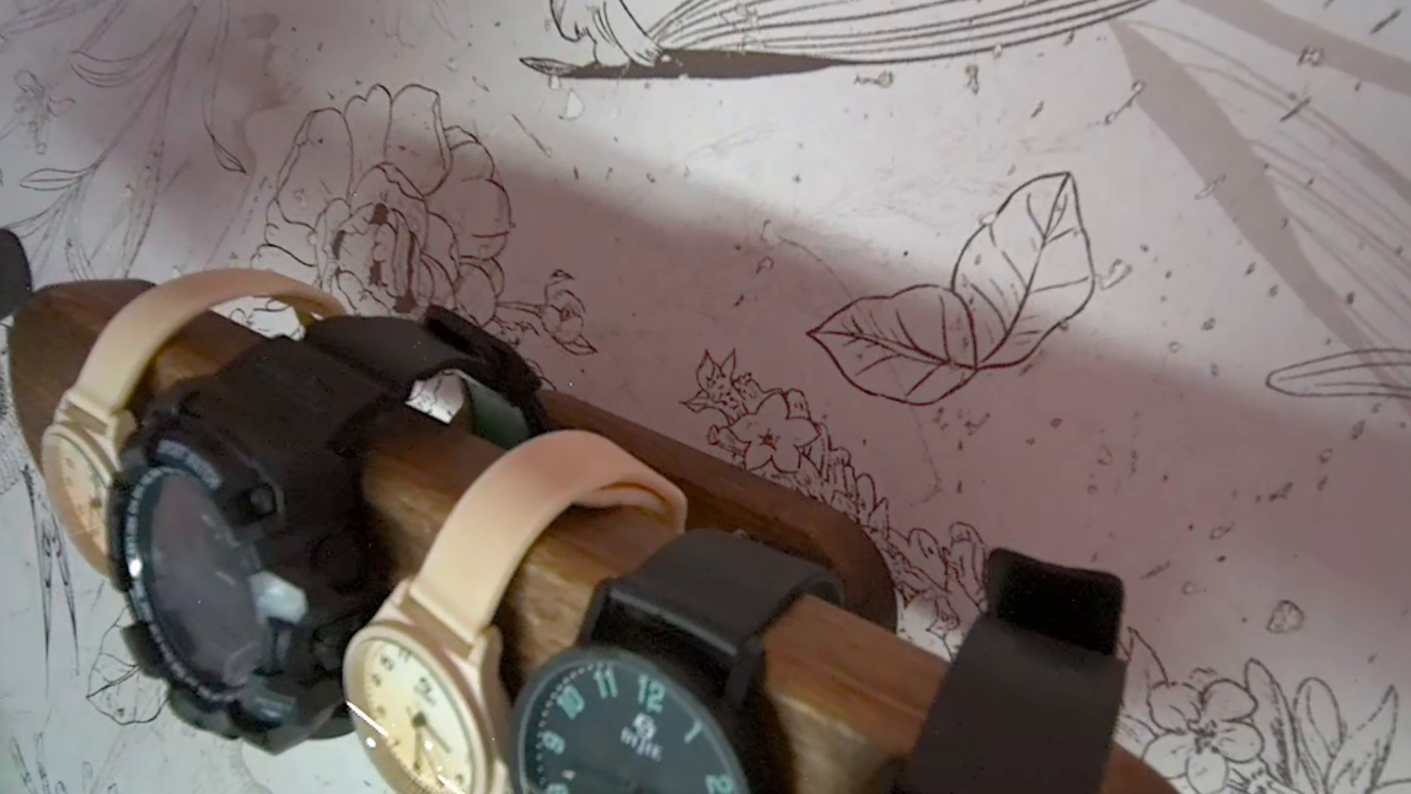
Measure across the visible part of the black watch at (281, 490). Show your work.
True size: about 4.4 cm
Endpoints: (150, 405), (389, 561)
Size in the image = sqrt((389 - 150)^2 + (561 - 405)^2) = 285 px
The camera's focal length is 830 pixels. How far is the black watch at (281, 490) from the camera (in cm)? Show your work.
Depth = focal length * true size / size in the image = 830 * 4.4 / 285 = 12.8 cm
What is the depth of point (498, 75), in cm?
24.1
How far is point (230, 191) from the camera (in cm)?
28.7
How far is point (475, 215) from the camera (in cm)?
24.3
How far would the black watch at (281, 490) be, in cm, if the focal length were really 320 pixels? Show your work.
Depth = focal length * true size / size in the image = 320 * 4.4 / 285 = 4.9 cm
